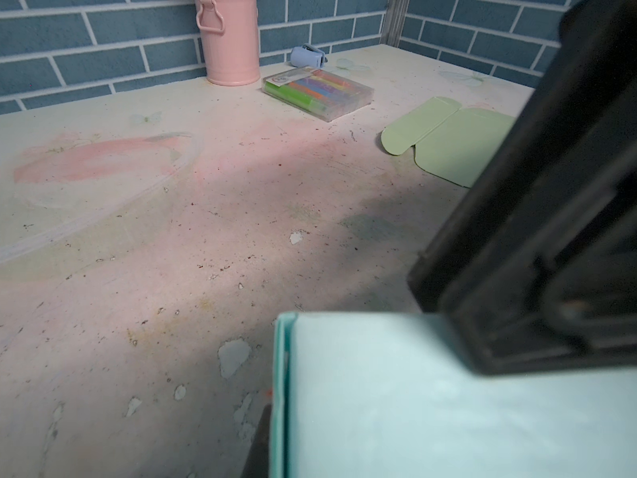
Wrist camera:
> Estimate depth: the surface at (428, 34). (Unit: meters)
0.698
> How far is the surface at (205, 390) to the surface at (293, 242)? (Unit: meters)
0.117
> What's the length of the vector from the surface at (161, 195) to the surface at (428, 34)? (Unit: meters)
0.725
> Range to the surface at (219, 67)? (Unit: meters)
0.435
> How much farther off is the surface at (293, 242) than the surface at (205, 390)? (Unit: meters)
0.083
